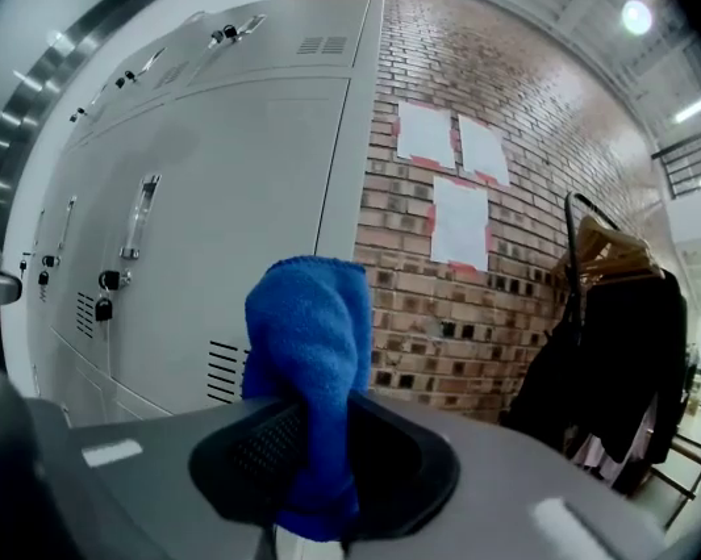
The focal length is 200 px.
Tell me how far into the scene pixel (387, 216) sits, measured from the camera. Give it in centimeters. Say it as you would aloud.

Sixty-one centimetres

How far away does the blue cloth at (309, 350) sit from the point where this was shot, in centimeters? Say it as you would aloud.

Seven centimetres

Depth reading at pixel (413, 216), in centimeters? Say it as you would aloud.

Sixty-one centimetres

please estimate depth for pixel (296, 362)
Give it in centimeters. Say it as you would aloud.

Seven centimetres

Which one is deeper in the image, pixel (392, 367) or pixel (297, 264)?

Pixel (392, 367)

